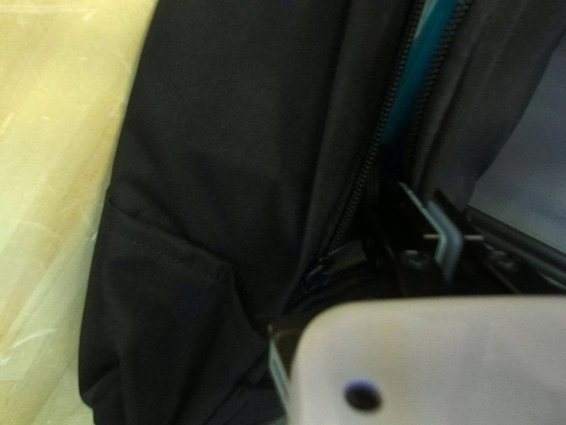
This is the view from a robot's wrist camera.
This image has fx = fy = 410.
> Where along the depth axis is the point at column 414, row 310, counting from the camera in cm?
9.1 cm.
> Which is closer to where the photo was taken from, the point at column 419, row 398 or the point at column 122, row 44?
The point at column 419, row 398.
> Estimate the true distance between the point at column 8, row 311 and the point at column 427, row 332. Use cm.
22.7 cm.
> Can you tell me which is farther away, the point at column 427, row 332 or the point at column 30, row 242?
The point at column 30, row 242.
> Guess how far the point at column 8, row 311 is from the lens. Use cm.
21.8 cm.
> Looking at this photo, what's the depth of the point at column 4, row 211 in cm?
19.0 cm.
